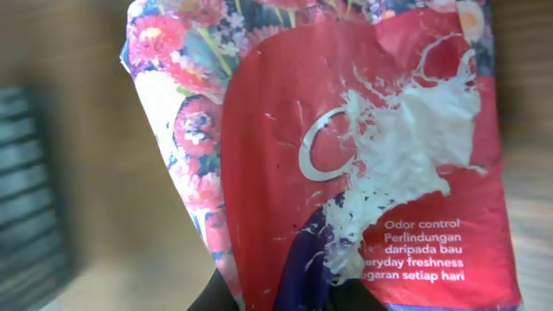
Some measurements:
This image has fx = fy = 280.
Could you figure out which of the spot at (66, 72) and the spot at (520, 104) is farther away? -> spot at (66, 72)
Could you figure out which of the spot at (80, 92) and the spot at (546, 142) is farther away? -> spot at (80, 92)
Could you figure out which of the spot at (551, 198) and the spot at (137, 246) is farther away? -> spot at (137, 246)
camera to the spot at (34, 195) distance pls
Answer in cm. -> 39.8
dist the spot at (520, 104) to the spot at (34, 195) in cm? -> 53.6
